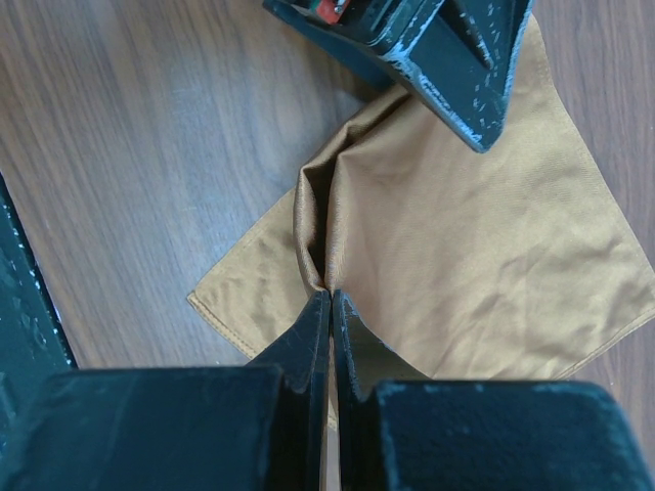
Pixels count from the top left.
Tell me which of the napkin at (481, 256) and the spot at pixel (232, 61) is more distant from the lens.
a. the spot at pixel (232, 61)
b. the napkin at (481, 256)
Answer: b. the napkin at (481, 256)
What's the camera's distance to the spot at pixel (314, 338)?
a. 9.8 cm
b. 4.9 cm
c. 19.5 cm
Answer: a. 9.8 cm
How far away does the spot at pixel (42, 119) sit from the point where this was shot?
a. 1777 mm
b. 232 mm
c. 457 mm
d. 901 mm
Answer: b. 232 mm
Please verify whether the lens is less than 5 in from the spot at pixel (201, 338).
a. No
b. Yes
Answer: a. No
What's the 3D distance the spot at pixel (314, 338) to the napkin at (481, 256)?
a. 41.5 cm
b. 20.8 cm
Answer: b. 20.8 cm
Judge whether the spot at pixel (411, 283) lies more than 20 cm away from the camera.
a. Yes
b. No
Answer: a. Yes
